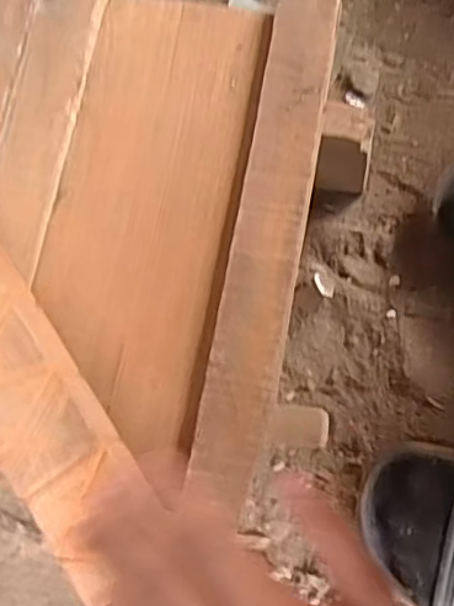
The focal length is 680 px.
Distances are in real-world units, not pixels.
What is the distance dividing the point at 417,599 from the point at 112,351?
25.8 cm

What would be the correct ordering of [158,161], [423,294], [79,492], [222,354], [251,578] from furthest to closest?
[423,294] → [158,161] → [222,354] → [79,492] → [251,578]

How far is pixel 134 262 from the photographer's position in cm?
43.6

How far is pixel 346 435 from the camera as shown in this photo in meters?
0.509

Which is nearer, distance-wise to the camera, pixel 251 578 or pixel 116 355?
pixel 251 578

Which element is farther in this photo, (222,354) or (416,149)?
(416,149)

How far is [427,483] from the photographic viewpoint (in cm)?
43.9

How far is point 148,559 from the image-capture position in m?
0.272

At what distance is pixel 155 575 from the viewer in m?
0.268

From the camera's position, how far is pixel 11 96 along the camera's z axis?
45.6 centimetres

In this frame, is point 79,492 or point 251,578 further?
point 79,492

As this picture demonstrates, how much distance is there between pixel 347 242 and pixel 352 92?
12.6cm

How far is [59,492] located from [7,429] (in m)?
0.042

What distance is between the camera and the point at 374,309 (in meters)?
0.515

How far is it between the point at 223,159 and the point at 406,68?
0.715ft

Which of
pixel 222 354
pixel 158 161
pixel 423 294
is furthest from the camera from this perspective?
pixel 423 294

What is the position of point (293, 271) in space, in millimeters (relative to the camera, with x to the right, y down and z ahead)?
(40, -19, 406)

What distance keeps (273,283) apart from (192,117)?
12.7cm

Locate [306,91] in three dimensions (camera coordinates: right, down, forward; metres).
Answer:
(0.050, -0.133, 0.424)

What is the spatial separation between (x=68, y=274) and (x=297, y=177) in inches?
6.05

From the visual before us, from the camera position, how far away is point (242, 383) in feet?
1.303

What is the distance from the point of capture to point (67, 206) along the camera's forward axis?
0.446 metres

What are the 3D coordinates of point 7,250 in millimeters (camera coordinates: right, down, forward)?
(-134, -33, 436)
